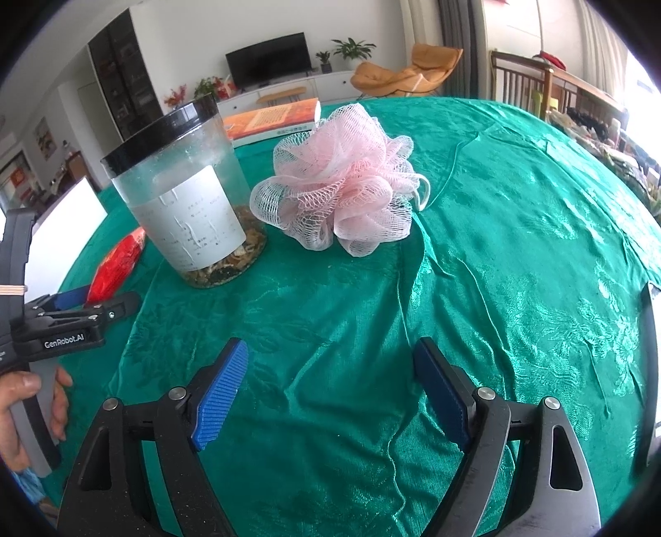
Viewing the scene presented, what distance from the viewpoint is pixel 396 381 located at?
0.11 metres

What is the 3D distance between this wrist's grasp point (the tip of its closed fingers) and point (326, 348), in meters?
0.004

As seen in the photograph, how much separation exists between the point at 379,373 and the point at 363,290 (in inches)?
2.03

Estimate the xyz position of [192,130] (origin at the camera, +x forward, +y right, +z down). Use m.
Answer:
(0.109, -0.073, -0.077)

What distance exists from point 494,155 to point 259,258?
28.9cm

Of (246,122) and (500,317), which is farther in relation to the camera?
(246,122)

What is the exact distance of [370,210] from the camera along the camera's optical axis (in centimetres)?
14.0

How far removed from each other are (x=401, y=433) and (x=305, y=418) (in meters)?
0.04

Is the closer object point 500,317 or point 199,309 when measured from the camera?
point 500,317

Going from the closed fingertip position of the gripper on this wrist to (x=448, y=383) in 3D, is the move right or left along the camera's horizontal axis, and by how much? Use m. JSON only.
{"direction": "right", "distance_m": 0.041}

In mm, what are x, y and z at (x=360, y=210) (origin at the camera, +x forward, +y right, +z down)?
(139, 18, -35)

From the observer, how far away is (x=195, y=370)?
0.431ft

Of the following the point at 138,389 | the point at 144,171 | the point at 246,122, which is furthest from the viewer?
the point at 246,122

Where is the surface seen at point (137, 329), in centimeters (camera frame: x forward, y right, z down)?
(16.0, -15.2, 4.5)

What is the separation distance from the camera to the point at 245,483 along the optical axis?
0.09 meters

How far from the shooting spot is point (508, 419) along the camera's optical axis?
0.05 m

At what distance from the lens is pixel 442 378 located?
81 millimetres

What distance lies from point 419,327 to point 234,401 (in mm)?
106

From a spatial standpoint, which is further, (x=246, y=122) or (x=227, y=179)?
(x=246, y=122)

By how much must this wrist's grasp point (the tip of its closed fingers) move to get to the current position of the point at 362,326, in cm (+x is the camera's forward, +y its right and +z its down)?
(0.5, 1.7, -0.8)

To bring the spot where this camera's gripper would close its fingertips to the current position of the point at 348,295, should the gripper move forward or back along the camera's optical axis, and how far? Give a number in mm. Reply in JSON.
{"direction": "forward", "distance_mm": 20}

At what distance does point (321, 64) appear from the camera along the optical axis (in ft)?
6.65

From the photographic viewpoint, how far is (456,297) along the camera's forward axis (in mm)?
133

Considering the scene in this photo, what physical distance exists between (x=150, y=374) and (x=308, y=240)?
141mm

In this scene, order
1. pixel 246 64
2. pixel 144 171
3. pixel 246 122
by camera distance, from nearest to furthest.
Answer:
pixel 144 171, pixel 246 122, pixel 246 64

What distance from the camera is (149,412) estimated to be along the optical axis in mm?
61

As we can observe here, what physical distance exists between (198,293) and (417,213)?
17.7cm
